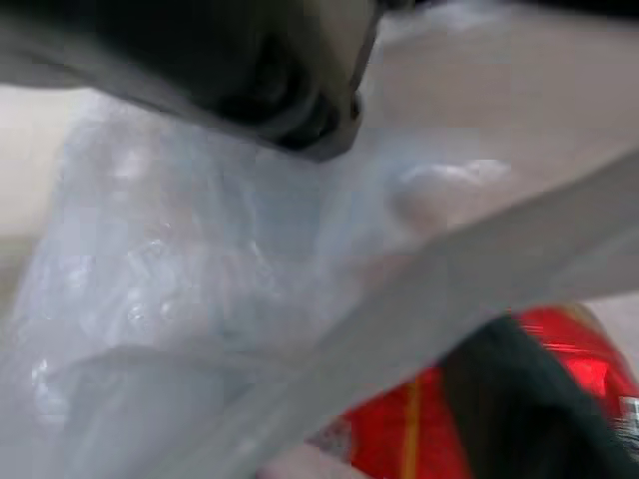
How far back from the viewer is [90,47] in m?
0.060

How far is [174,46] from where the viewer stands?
64 millimetres

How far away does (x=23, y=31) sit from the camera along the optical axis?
0.189ft

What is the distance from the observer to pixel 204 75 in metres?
0.072

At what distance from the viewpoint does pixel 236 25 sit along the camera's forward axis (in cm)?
6.7

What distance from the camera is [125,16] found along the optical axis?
0.057 m

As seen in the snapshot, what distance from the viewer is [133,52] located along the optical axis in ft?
0.205
